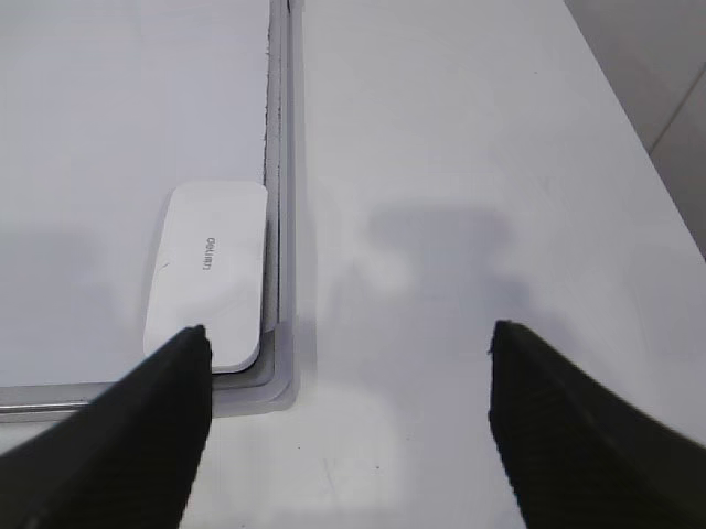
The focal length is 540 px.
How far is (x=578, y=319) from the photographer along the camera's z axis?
0.343 meters

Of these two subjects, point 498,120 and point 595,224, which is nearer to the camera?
point 595,224

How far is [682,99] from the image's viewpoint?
650mm

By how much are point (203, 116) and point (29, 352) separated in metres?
0.215

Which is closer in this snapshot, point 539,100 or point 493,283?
point 493,283

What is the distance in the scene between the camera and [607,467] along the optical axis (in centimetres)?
7.2

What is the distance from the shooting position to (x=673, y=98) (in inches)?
26.02

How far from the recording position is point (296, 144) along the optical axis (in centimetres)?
42.8

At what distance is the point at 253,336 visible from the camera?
0.288 metres

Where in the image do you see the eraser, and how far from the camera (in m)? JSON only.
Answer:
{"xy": [211, 270], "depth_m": 0.306}

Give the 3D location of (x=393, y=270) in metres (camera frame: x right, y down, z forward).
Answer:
(0.025, 0.018, 0.360)

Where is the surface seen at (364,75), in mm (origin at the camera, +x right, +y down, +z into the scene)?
(8, -150, 482)

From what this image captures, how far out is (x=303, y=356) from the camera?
1.060ft

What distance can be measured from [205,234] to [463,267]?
0.169m

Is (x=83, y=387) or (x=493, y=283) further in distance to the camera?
(x=493, y=283)

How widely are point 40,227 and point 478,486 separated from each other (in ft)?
1.048

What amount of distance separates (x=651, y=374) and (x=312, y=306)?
8.13 inches

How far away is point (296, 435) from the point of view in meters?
0.296
